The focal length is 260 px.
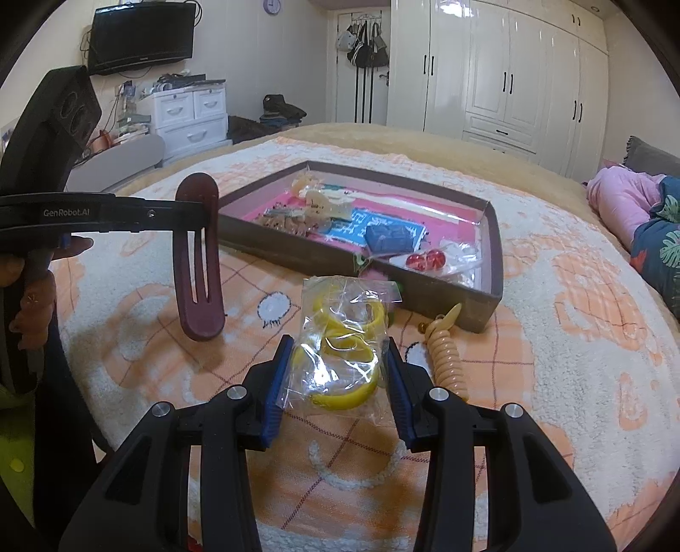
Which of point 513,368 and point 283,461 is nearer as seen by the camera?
point 283,461

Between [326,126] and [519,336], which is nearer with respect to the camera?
[519,336]

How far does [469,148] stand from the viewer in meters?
1.025

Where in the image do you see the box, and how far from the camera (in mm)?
[425,293], 181 mm

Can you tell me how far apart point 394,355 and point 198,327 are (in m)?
0.113

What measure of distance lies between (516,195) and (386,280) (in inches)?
20.41

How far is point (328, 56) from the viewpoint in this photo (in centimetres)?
246.0

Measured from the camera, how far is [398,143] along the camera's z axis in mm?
851

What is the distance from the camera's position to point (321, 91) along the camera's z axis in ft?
8.892

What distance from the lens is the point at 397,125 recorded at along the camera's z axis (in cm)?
229.5

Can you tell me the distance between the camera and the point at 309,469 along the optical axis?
0.100 meters

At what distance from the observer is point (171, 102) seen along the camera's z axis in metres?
0.971

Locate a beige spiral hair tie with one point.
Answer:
(444,353)

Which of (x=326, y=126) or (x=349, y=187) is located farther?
(x=326, y=126)

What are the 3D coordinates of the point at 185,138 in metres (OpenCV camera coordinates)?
(-0.890, -0.822, 1.170)

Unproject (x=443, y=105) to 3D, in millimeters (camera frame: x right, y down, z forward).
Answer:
(1029, -1685, 1971)

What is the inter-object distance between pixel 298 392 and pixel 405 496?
0.075 metres

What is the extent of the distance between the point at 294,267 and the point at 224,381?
12.0 cm

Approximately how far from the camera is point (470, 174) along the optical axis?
580mm
